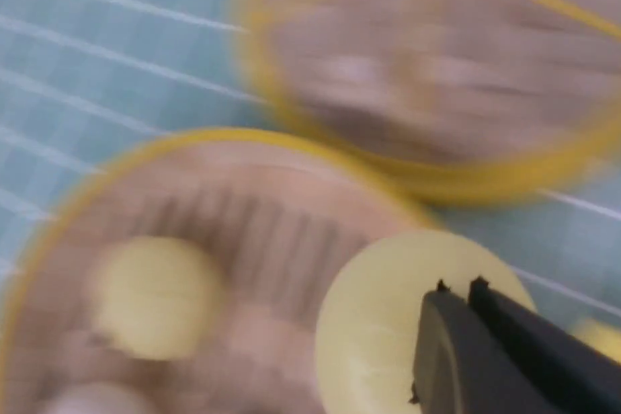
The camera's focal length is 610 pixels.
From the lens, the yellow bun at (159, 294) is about 262mm away.
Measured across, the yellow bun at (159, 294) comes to 57mm.
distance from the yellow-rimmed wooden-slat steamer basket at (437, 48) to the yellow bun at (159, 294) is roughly 171mm
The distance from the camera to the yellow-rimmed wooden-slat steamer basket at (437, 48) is 287mm.
